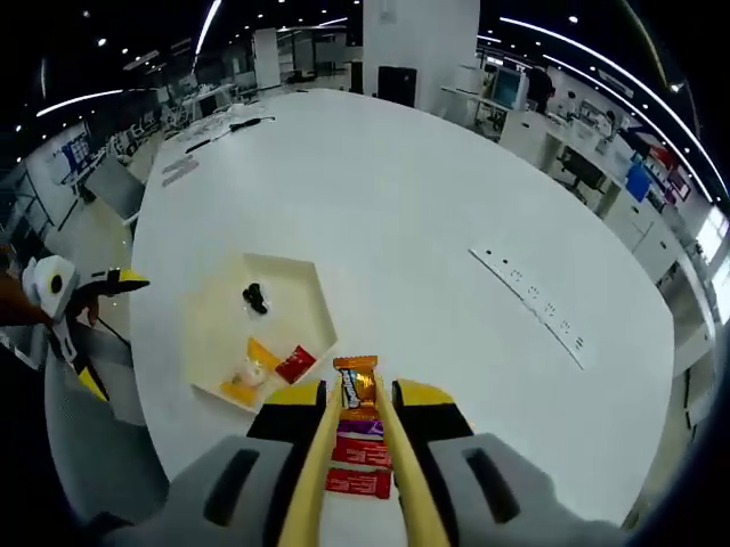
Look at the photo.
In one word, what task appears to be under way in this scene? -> Sorting
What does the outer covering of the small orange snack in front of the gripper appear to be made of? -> It appears to be made of thin, glossy plastic film.
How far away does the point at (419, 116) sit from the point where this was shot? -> 84.2 centimeters.
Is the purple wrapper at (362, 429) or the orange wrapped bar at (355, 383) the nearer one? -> The orange wrapped bar.
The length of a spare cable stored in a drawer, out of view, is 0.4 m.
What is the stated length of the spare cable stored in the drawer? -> 0.4 m
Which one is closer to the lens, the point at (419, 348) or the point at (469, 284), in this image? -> The point at (419, 348).
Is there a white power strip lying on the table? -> Yes, a long white power strip lies on the table.
